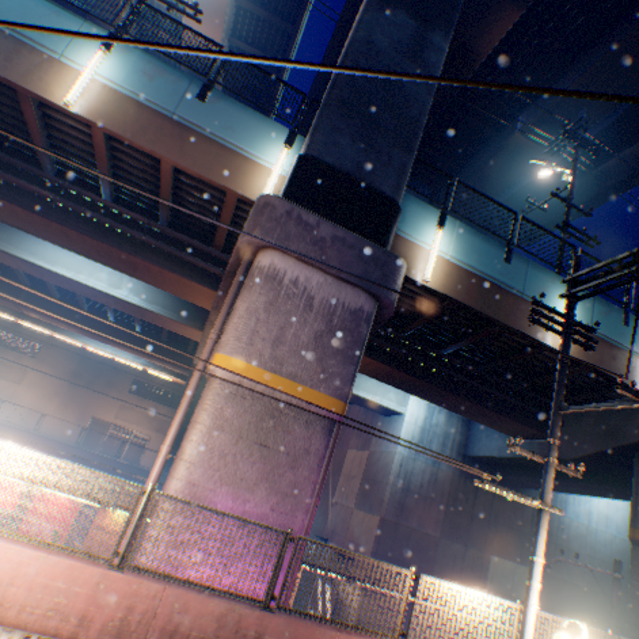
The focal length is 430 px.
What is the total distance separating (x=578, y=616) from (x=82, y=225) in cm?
2805

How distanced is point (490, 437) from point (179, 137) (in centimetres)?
1787

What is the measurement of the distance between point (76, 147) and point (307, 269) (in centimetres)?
756

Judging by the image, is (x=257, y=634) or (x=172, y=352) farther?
(x=172, y=352)

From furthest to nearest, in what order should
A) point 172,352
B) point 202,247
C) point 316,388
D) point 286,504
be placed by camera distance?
point 172,352 → point 202,247 → point 316,388 → point 286,504

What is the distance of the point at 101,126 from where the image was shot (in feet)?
35.0

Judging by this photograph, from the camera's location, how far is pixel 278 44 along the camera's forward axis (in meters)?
25.0

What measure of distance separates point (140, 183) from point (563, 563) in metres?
25.8

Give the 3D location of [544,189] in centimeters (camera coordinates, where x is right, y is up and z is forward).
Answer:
(1368, 785, 2677)

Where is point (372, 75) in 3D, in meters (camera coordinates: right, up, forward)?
(0.34, 1.56, 2.85)

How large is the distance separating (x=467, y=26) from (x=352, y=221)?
50.4 feet

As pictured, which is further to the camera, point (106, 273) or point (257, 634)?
point (106, 273)

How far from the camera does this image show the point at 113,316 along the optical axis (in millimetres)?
27556

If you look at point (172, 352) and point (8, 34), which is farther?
point (172, 352)

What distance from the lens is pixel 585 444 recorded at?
15518 millimetres

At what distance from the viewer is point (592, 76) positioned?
815 inches

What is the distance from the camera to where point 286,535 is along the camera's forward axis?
7295 millimetres

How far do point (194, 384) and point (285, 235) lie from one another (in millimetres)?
4088

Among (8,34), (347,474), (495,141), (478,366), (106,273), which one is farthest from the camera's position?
(495,141)

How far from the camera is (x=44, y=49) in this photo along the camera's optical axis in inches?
420

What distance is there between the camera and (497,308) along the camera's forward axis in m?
13.2

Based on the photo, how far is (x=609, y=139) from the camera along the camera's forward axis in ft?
74.2

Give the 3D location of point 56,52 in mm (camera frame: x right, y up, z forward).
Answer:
(-6339, 6406, 10737)
